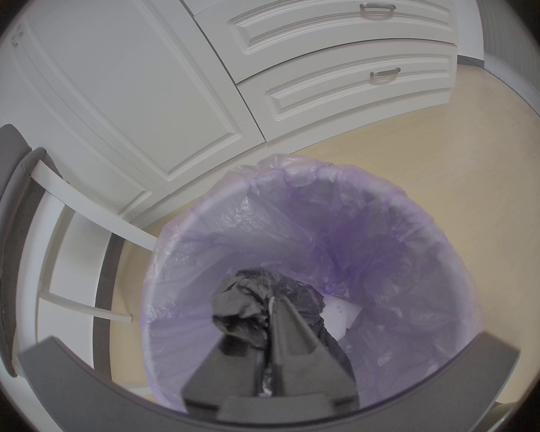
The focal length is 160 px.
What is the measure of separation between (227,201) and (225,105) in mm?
336

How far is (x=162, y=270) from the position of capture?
0.12m

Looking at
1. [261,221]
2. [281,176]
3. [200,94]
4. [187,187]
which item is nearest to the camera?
[281,176]

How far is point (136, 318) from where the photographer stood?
418 millimetres

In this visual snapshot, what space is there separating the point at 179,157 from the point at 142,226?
50.7 cm

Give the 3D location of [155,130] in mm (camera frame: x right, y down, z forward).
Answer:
(-309, -232, 330)

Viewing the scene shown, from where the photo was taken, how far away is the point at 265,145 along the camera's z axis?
1.483 ft

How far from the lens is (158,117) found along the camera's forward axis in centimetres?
30.6

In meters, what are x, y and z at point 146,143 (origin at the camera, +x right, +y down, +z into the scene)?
(-0.356, -0.209, 0.352)

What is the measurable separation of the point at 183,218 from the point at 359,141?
50.5 cm

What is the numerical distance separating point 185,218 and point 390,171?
445 millimetres

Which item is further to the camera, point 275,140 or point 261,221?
point 275,140

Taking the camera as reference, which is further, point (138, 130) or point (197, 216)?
point (138, 130)

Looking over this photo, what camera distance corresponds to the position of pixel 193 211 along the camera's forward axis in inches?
5.34

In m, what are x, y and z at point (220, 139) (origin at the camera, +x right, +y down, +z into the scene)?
(-0.139, -0.217, 0.407)

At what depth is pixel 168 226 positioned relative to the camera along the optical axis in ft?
0.45

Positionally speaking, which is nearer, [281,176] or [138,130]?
[281,176]

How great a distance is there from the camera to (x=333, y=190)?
103 millimetres

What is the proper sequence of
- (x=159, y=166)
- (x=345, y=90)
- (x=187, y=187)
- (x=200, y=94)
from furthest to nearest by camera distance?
1. (x=187, y=187)
2. (x=159, y=166)
3. (x=345, y=90)
4. (x=200, y=94)

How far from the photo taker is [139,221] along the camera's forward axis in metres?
0.63

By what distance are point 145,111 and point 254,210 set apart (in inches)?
16.70

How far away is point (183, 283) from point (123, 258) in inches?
35.66

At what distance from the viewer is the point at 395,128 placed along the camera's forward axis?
37.9 centimetres
